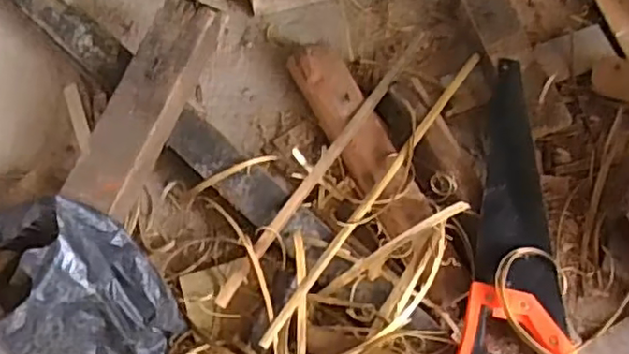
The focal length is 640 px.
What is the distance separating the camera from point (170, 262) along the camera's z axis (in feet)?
2.442

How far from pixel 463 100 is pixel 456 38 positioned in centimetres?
10.2

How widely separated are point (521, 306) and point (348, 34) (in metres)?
0.423

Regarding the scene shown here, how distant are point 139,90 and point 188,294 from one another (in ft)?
0.772

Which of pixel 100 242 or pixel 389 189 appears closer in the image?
pixel 100 242

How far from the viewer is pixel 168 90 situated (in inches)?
28.90

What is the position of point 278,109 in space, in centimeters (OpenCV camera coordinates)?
(-4.6, -8.8, 83.7)

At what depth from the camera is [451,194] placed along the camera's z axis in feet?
2.410

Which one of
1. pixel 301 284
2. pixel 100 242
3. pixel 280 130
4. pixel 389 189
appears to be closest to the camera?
pixel 100 242

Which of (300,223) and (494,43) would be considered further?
(494,43)

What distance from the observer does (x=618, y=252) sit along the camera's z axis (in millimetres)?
743

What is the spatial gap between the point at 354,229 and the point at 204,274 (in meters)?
0.176

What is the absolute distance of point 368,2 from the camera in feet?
3.041

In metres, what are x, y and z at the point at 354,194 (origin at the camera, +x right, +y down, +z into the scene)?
(0.047, 0.021, 0.760)

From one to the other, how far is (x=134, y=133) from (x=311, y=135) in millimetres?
219

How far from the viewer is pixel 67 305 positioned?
0.571 metres

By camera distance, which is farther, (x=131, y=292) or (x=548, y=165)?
(x=548, y=165)

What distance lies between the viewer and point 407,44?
0.878 m

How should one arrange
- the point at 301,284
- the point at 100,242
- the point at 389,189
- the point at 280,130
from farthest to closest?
the point at 280,130 → the point at 389,189 → the point at 301,284 → the point at 100,242

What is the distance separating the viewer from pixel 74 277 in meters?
0.563

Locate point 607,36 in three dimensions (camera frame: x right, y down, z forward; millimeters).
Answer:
(400, -190, 874)

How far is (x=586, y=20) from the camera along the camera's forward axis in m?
0.893

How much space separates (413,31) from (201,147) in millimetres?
343
